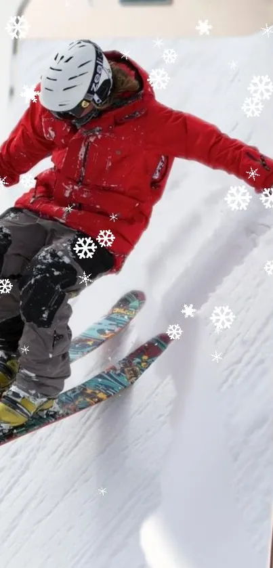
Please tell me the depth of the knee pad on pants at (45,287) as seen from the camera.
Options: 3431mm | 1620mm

3431mm

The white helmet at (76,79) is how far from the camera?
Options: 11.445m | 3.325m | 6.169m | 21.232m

3.325m

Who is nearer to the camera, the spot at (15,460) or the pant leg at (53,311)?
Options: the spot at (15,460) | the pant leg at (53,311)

the pant leg at (53,311)

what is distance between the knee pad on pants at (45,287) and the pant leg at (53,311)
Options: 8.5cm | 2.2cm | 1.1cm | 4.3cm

8.5cm

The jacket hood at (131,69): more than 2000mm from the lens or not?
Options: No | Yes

Yes

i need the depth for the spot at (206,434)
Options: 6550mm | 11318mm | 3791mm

3791mm

